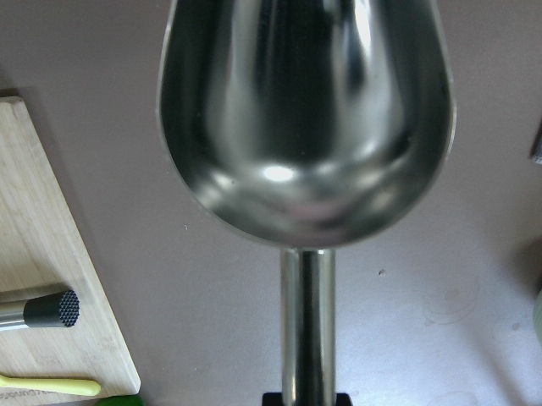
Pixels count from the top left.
* **the point at column 87, row 132-the point at column 30, row 390 closer to camera:** point at column 87, row 132
* **farther of the point at column 411, row 377 and the point at column 286, row 202:** point at column 411, row 377
* **d(the point at column 240, row 290, the point at column 434, row 106) (cm):** 28.3
* **the point at column 434, row 106 distance from viewpoint (cm):** 14.9
* **the point at column 396, row 167 compared to the point at column 240, row 290, nearer:** point at column 396, row 167
